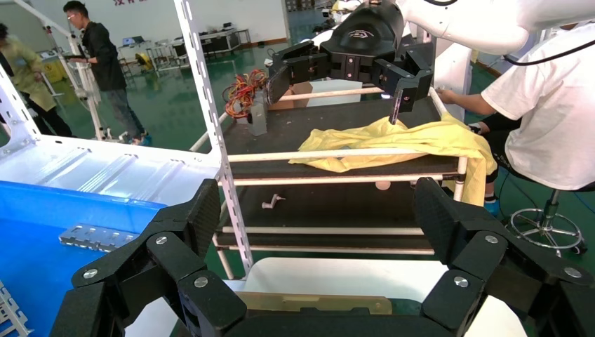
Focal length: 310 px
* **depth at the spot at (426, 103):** 1.455 meters
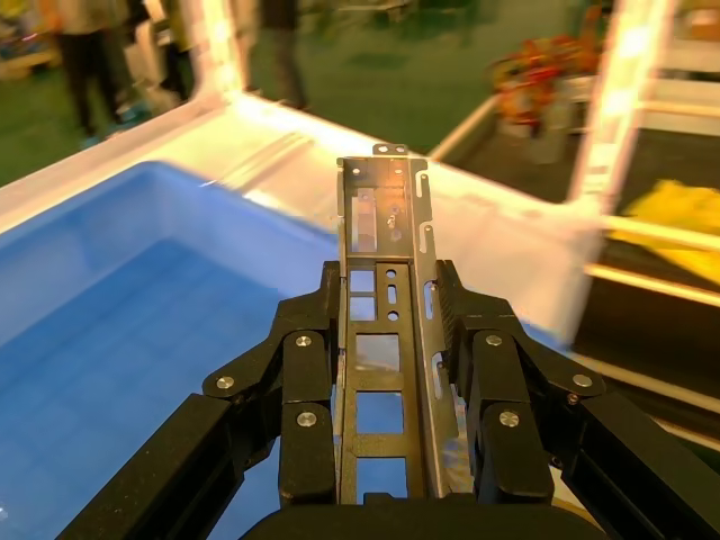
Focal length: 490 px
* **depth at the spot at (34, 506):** 0.262 meters
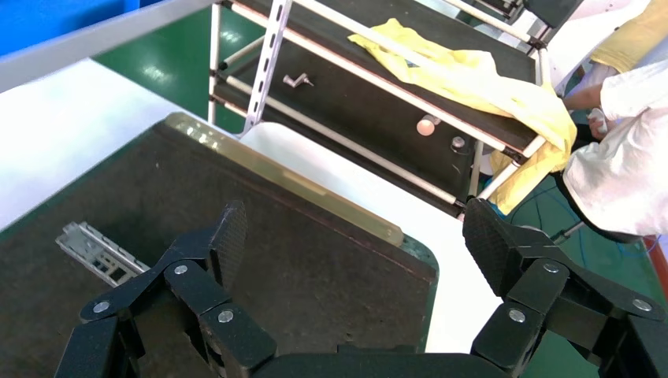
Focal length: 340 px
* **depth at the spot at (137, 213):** 0.453 meters
